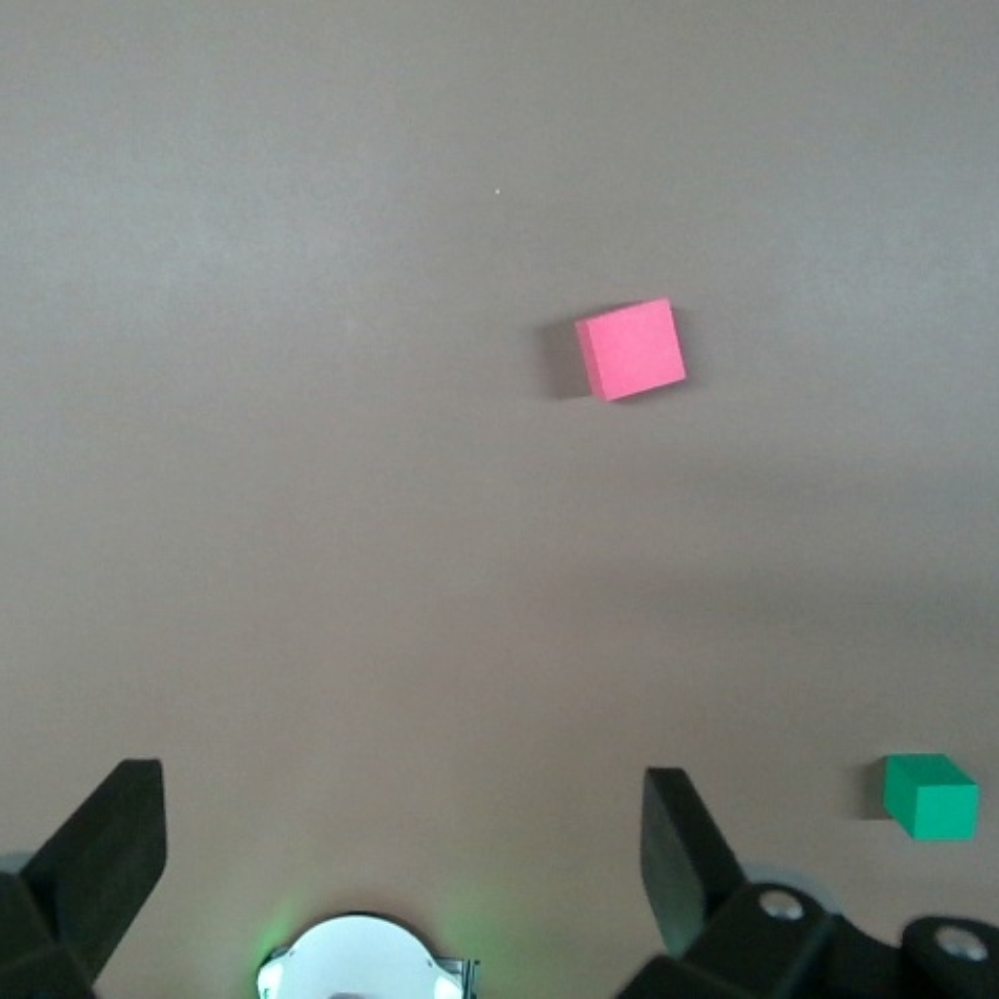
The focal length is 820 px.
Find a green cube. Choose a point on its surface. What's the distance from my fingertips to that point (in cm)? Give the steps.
Where the fingertips would meet: at (404, 811), depth ≈ 16.4 cm
Green cube: at (932, 798), depth ≈ 65.2 cm
Ahead = object depth - fingertip depth = 65.2 - 16.4 = 48.8 cm
Right of the fingertips ≈ 39.6 cm
Down from the fingertips ≈ 17.6 cm
Total distance = sqrt(ahead^2 + right^2 + down^2) = sqrt(48.8^2 + 39.6^2 + 17.6^2) = 65.3 cm
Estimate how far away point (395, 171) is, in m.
0.609
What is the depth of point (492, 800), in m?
0.715
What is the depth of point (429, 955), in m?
0.735
